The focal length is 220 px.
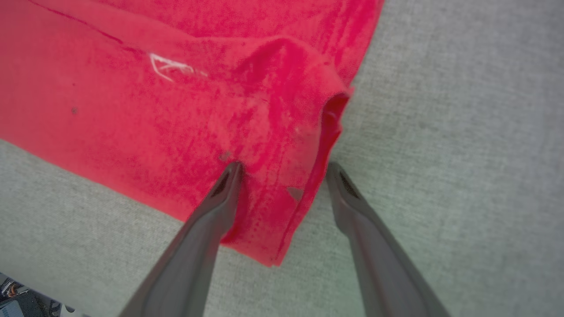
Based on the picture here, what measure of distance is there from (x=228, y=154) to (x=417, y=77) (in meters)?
0.09

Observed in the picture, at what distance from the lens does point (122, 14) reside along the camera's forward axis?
9.2cm

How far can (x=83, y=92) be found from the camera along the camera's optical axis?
0.10 m

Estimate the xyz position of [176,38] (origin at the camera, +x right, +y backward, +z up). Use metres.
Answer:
(-0.044, -0.091, 0.050)

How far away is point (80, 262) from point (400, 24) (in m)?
0.20

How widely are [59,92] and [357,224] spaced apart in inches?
5.76

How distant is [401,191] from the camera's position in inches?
3.64

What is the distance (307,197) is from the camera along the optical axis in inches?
3.83

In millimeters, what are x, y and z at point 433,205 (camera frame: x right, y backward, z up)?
(67, -92, -22)

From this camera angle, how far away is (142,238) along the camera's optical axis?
107mm

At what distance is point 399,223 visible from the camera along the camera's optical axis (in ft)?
0.31

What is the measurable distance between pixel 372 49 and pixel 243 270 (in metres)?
0.12

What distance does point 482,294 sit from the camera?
9.4 centimetres

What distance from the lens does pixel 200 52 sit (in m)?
0.09

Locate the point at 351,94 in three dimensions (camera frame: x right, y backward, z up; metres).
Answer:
(0.030, -0.090, 0.026)

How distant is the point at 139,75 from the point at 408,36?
0.391 feet

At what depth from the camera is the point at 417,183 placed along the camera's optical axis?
3.60 inches

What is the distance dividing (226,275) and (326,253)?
5.0 centimetres
